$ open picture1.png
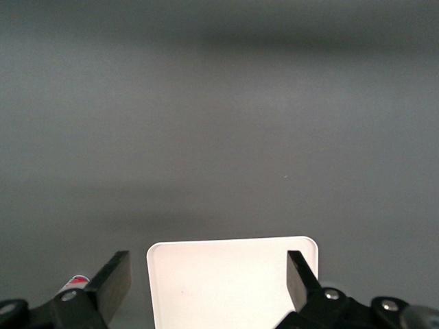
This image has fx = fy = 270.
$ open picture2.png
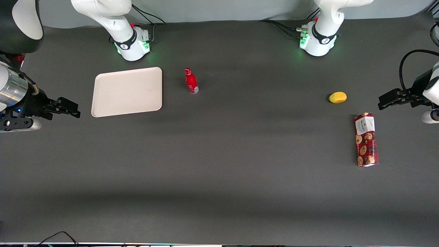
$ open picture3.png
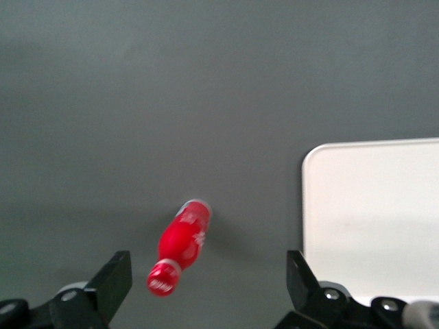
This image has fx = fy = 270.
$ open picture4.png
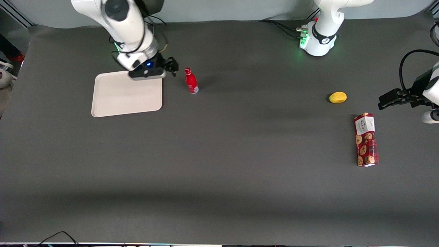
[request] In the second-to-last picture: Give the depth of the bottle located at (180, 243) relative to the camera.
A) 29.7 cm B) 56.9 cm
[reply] A
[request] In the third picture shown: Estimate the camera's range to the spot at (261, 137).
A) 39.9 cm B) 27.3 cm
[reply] A
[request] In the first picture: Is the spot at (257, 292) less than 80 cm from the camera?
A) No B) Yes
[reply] B
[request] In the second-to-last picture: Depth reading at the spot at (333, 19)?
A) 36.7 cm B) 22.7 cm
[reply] A
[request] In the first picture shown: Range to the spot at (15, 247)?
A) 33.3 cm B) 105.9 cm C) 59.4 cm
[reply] C
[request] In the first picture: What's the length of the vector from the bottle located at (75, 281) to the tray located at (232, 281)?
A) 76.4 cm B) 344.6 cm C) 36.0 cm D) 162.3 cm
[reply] C
